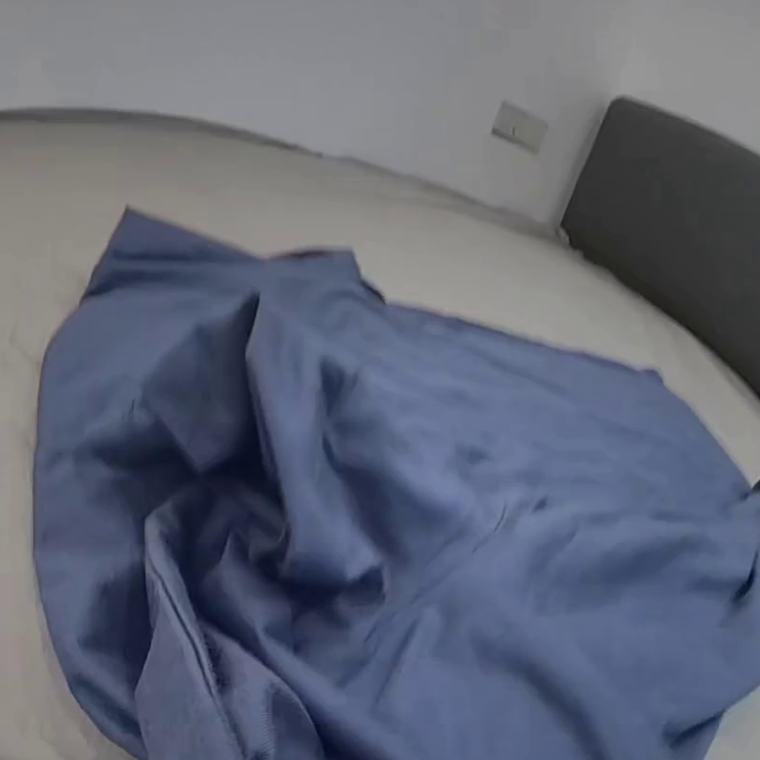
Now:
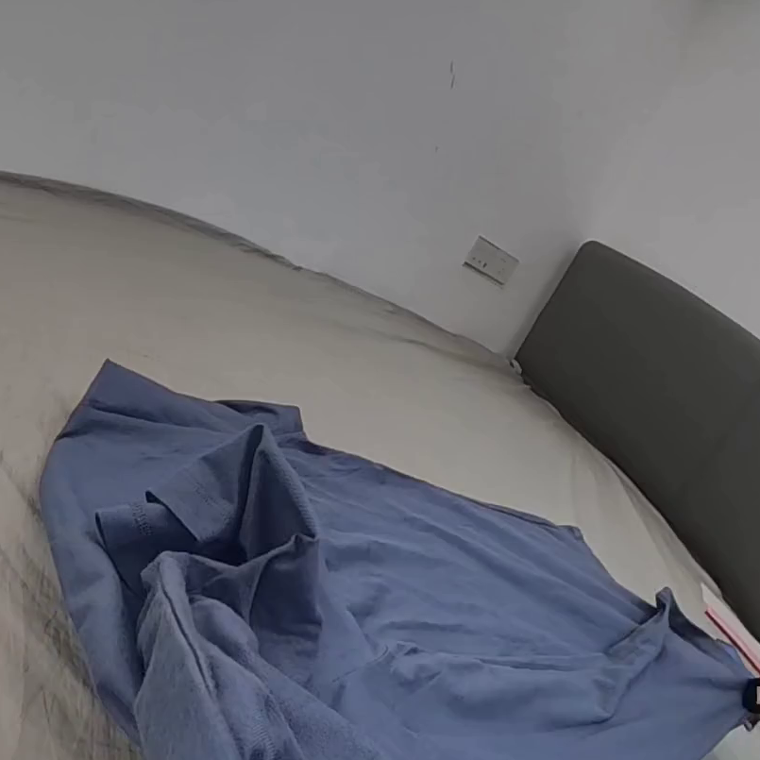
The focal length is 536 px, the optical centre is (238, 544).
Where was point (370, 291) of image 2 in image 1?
[399, 171]
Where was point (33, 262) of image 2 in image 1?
[32, 173]
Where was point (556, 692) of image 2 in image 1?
[700, 547]
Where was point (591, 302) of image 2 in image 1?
[631, 162]
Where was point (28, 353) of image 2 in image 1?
[36, 243]
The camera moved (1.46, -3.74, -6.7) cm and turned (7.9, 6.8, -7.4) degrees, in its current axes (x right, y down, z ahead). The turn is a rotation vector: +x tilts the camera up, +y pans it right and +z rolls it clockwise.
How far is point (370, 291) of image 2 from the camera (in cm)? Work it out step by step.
Same point in image 1: (399, 171)
Lens distortion: too large to triangulate
Depth ≈ 132.6 cm
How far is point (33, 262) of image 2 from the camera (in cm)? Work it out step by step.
Same point in image 1: (32, 173)
Lens distortion: too large to triangulate
Depth ≈ 61.7 cm
